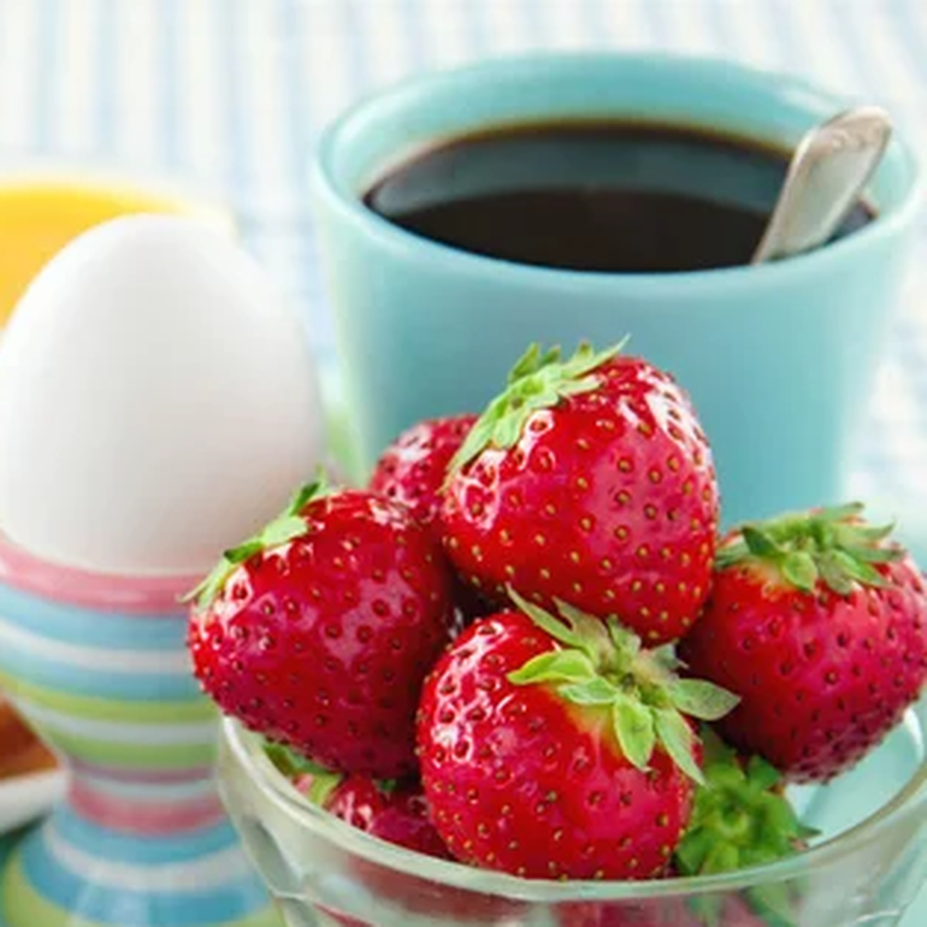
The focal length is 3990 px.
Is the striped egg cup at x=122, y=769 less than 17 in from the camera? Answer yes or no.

No

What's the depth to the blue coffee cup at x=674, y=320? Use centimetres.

Approximately 53 cm

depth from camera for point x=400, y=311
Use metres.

Approximately 0.55 m

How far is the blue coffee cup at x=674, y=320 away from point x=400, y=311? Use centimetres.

Approximately 4 cm

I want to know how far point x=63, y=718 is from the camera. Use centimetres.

Approximately 54 cm

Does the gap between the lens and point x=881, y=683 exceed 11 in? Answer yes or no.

Yes

